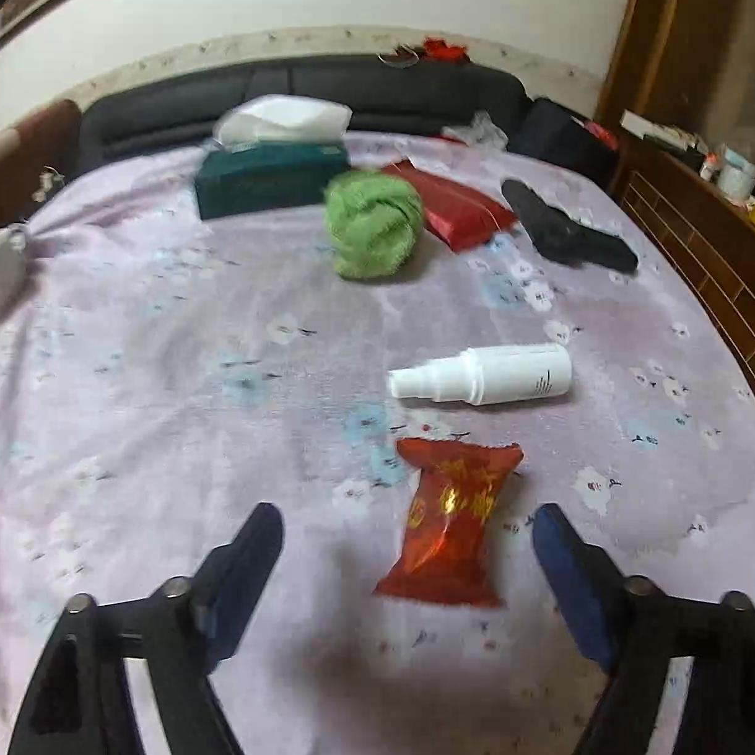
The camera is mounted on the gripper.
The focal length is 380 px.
What's the white spray bottle located at (485,375)'s width? A rough figure will do. Don't use digits.

twenty-nine millimetres

Figure out whether the red snack wrapper located at (451,521) or the lilac tablecloth located at (163,391) is nearer the camera.

the red snack wrapper

please estimate depth for the white spray bottle located at (485,375)
A rough figure will do. Don't use digits.

one hundred eighty-five millimetres

